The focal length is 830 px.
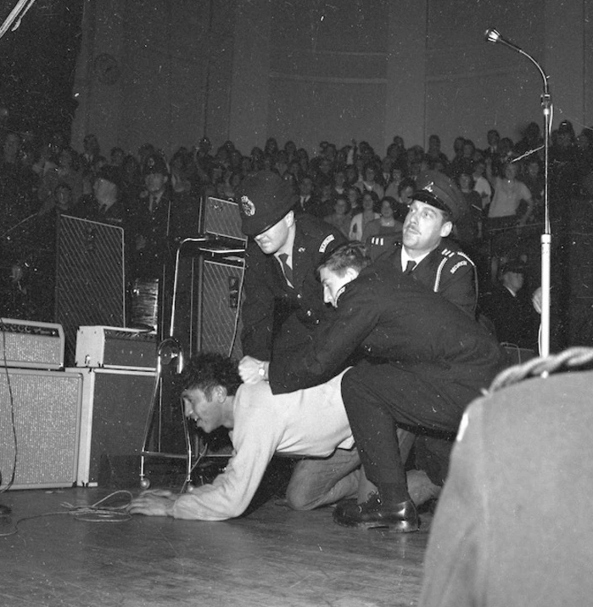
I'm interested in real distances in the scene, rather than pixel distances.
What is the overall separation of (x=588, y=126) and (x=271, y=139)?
11.9 ft

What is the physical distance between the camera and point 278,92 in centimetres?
1158

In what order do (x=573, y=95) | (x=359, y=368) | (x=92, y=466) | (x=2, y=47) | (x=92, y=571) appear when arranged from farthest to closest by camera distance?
(x=573, y=95), (x=2, y=47), (x=92, y=466), (x=359, y=368), (x=92, y=571)

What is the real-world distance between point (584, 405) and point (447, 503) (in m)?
0.08

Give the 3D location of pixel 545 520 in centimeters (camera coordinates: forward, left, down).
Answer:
(39, -12, 10)

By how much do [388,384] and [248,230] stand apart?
2.69 ft

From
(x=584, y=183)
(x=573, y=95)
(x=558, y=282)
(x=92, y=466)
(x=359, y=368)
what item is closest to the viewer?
(x=359, y=368)

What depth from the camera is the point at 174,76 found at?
10.8m

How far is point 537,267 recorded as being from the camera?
532cm

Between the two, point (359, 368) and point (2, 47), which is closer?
point (359, 368)

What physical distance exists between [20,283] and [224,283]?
4.31ft

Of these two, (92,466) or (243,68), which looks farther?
(243,68)

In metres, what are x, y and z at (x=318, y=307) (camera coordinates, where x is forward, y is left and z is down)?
(3.17, -0.08, 0.02)

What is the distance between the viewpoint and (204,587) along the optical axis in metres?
1.63

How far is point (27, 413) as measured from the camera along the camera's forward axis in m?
3.42

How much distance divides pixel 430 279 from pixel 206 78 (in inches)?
342

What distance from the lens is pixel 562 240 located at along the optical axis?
4.39m

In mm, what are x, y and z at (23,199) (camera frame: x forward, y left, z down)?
(7038, 2324, -888)

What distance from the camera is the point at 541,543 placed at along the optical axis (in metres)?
0.39

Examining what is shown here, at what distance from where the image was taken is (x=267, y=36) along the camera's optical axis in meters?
11.5

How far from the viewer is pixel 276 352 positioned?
3.27 meters

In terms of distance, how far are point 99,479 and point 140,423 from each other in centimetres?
36

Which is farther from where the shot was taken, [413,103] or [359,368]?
[413,103]
